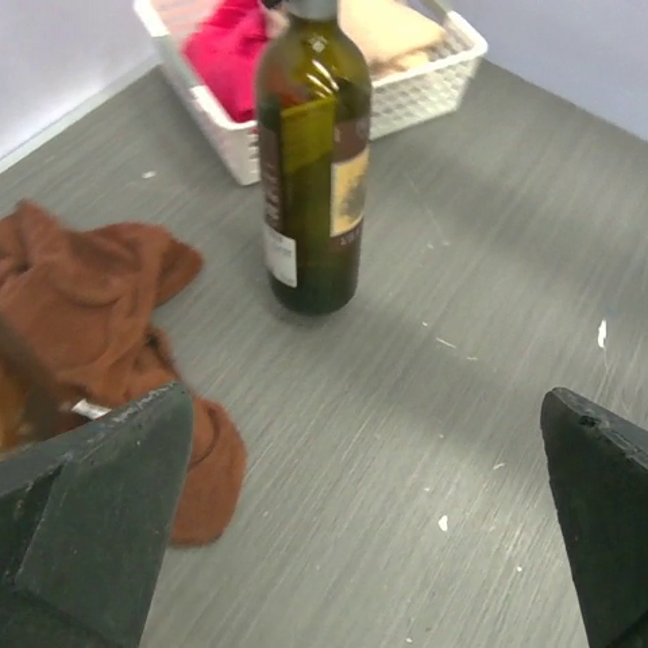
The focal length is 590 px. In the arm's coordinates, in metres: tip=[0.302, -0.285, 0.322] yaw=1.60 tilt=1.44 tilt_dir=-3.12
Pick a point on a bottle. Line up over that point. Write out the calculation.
Bottle: pixel (313, 74)
Where the gripper would land: (329, 587)
Gap right in the picture ≈ -0.026 m
Gap up in the picture ≈ 0.235 m
Picture right, in the arm's axes = (cos(yaw), sin(yaw)) = (cos(1.60), sin(1.60)) = (-0.029, 1.000)
Picture up, in the arm's axes = (-sin(yaw), cos(yaw)) = (-1.000, -0.029)
Move = gap right × picture right + gap up × picture up = -0.026 × (-0.029, 1.000) + 0.235 × (-1.000, -0.029) = (-0.234, -0.033) m
Target = tip + move = (0.302, -0.285) + (-0.234, -0.033) = (0.068, -0.318) m
Distance to move = √((-0.234)² + (-0.033)²) = 0.236 m
Already lined up (within 0.02 m)? 0.236 ≥ 0.02, so no
